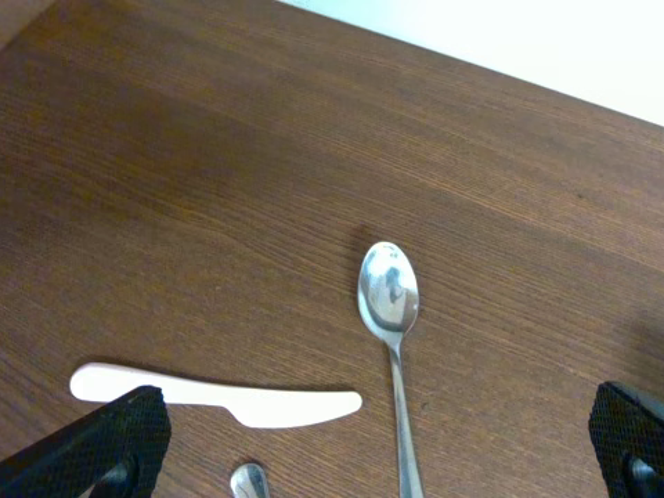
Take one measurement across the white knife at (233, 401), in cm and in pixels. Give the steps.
Actual size ≈ 17.1 cm
Edges: (71, 383), (347, 414)
Size in the image = √((347 − 71)² + (414 − 383)²) = 278 px
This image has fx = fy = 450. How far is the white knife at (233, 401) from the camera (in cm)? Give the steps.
Distance = focal length × actual size ÷ size in the image = 450 × 17.1 ÷ 278 = 27.7 cm
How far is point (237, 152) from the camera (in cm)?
36.0
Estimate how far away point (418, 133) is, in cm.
37.9
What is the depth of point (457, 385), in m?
0.290
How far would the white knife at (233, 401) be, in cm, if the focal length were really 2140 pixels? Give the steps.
Distance = focal length × actual size ÷ size in the image = 2140 × 17.1 ÷ 278 = 131.6 cm
